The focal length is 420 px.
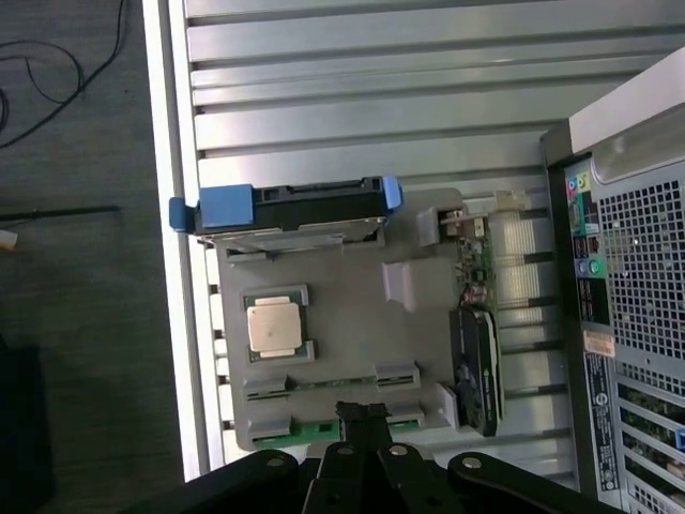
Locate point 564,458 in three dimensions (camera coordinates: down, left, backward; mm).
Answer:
(177, -201, -376)

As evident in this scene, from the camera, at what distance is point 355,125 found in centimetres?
37.8

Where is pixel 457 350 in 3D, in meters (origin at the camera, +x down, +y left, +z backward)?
(0.069, -0.091, -0.329)

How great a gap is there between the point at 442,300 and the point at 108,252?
1.219 metres

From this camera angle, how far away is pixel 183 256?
37.4cm

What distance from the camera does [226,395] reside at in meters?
0.368

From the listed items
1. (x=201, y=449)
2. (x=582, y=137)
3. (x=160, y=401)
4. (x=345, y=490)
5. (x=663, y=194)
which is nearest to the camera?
(x=345, y=490)

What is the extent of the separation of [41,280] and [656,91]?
1.432 meters

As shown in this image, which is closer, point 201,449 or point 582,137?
point 582,137

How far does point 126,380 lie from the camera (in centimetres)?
119.1

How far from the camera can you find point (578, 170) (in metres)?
0.345

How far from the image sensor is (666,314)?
272mm

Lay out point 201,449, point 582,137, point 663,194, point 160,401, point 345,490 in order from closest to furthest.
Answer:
1. point 345,490
2. point 663,194
3. point 582,137
4. point 201,449
5. point 160,401

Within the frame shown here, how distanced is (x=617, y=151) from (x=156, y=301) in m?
1.175

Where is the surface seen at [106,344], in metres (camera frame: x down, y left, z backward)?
(0.235, 0.673, -1.196)

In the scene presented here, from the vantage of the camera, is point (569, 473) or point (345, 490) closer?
point (345, 490)

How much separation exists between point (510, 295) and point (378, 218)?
20.9 centimetres

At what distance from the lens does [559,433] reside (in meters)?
0.376

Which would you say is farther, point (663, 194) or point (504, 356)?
point (504, 356)

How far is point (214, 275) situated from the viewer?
370mm

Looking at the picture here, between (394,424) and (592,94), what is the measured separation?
34.5cm

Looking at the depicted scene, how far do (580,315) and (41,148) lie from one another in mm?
1436

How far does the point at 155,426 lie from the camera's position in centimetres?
118.6
